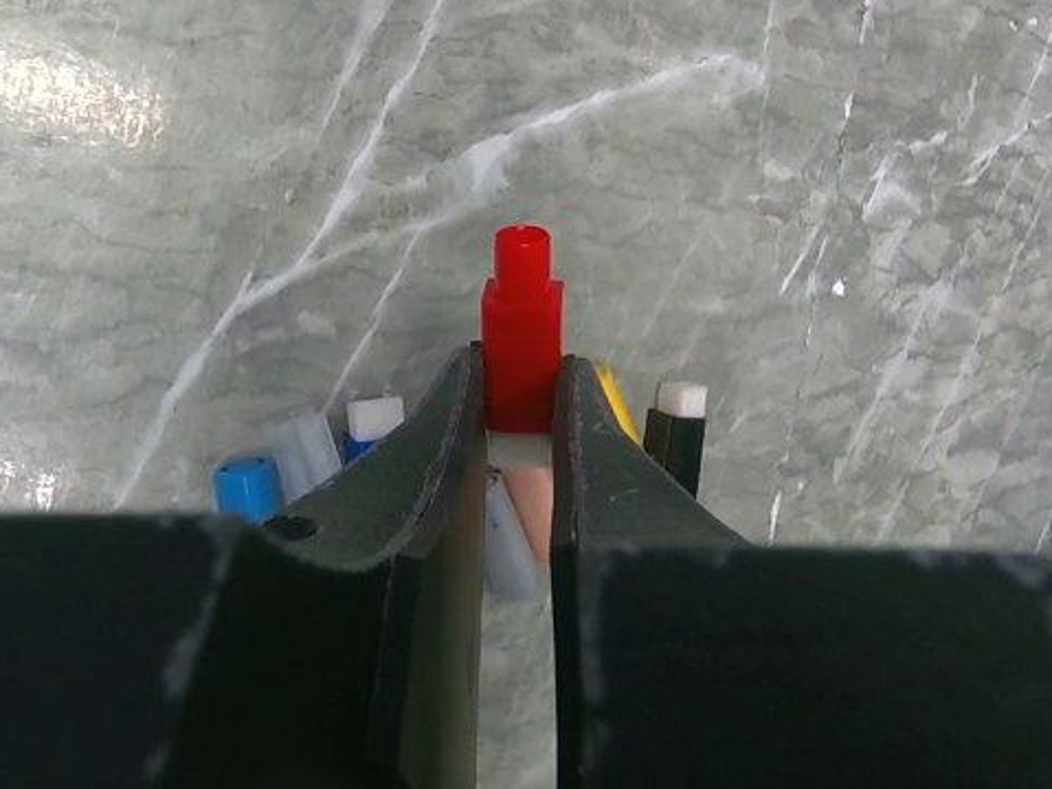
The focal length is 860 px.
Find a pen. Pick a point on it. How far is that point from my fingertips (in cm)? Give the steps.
Where the fingertips would meet: pixel (531, 374), depth: about 14.9 cm
Pen: pixel (673, 440), depth: about 22.7 cm
Ahead = object depth - fingertip depth = 22.7 - 14.9 = 7.8 cm
Right of the fingertips: about 3.4 cm
Down from the fingertips: about 2.7 cm
Distance = sqrt(ahead^2 + right^2 + down^2) = sqrt(7.8^2 + 3.4^2 + 2.7^2) = 8.9 cm
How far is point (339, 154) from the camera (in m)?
0.196
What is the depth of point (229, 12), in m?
0.184
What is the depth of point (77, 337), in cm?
17.3
